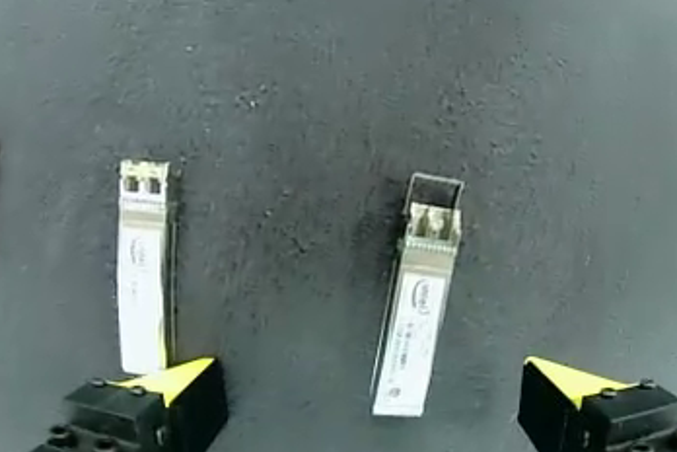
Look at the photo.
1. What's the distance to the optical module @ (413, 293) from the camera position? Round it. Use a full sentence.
Relative to the camera, the optical module @ (413, 293) sits at a depth of 4 inches.
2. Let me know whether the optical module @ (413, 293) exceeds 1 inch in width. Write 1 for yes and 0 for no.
0
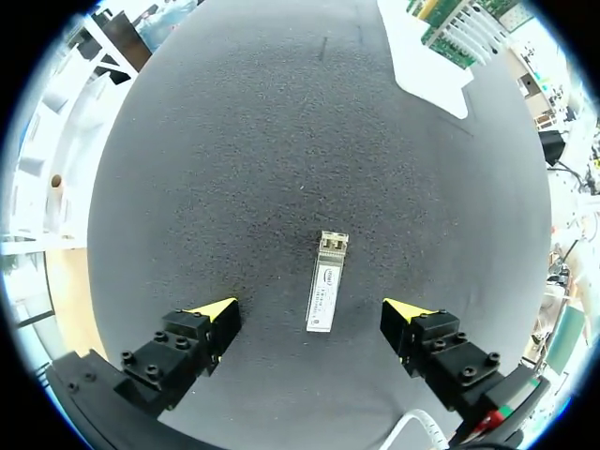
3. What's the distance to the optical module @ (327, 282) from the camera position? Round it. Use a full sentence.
Relative to the camera, the optical module @ (327, 282) sits at a depth of 4 inches.
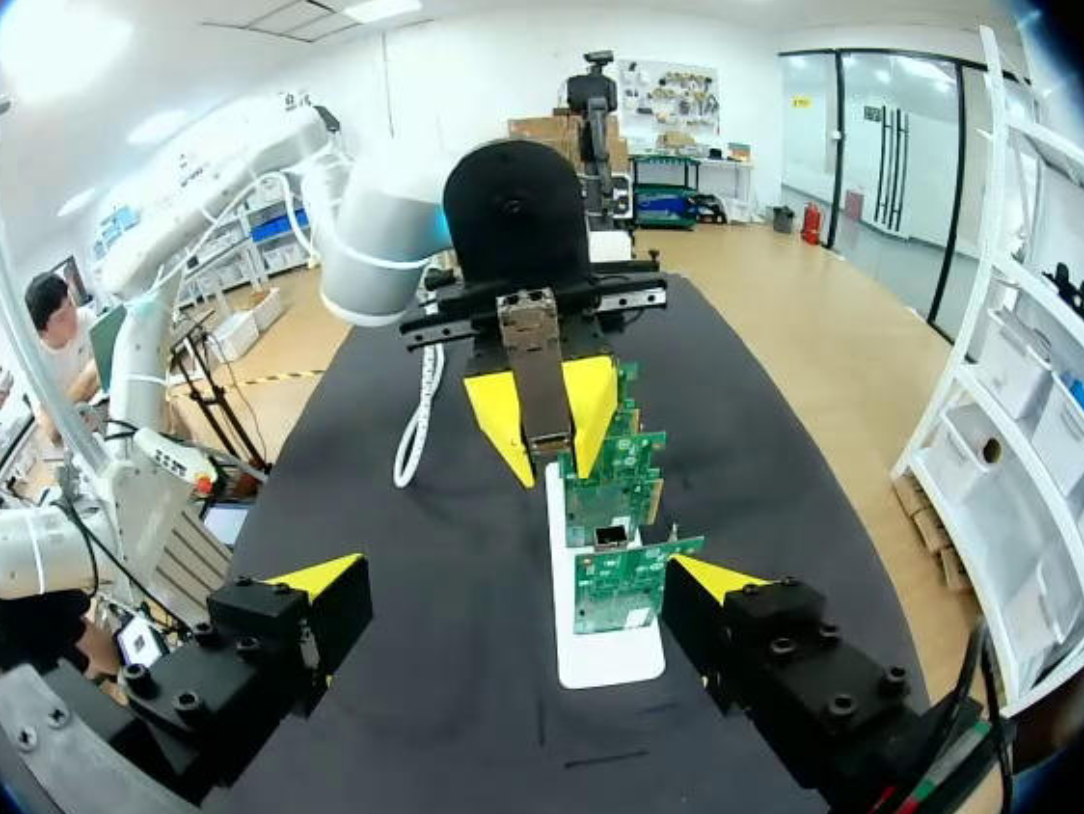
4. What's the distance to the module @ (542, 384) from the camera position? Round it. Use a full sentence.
Relative to the camera, the module @ (542, 384) sits at a depth of 4 inches.
